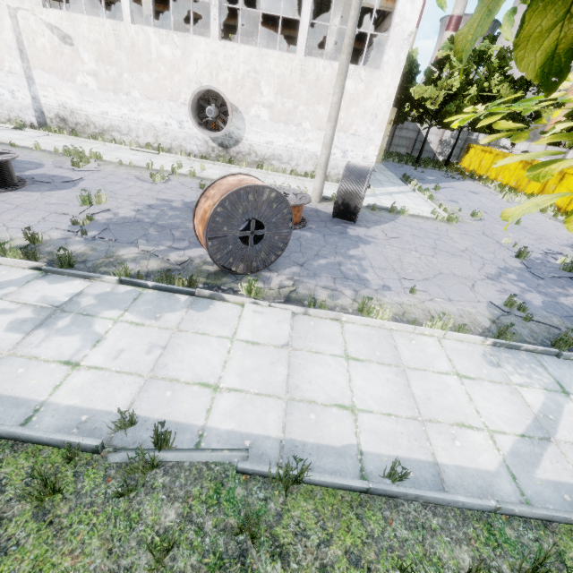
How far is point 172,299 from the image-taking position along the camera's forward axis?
18.4ft

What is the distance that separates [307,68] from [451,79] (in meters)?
19.3

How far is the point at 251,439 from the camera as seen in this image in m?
3.57

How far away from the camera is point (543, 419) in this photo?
14.9 ft

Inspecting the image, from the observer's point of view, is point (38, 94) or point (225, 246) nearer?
point (225, 246)

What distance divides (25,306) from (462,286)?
9778mm

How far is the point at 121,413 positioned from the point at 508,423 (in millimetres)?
5414

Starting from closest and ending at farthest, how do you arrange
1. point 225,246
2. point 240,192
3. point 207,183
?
point 240,192 → point 225,246 → point 207,183

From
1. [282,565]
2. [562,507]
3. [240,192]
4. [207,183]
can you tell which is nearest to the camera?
[282,565]

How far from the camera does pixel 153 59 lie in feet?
46.1

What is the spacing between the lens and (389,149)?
3378 cm

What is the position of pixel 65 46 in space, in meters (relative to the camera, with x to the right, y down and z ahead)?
(-10.79, -11.75, 14.01)

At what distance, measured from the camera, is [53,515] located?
270 cm

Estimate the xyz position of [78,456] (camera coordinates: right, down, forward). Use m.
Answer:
(-2.24, 1.83, 3.09)

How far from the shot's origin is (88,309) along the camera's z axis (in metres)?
5.02

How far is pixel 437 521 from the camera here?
3.13 meters

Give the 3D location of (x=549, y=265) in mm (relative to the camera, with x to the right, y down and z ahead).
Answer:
(9623, -771, 10492)

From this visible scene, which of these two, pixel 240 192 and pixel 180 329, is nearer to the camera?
pixel 180 329

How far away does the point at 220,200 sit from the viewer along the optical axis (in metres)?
5.46

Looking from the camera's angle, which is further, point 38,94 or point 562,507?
point 38,94

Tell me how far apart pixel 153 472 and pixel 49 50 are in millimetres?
20340

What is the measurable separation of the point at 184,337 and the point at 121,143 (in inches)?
631

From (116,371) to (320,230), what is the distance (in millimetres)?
7544
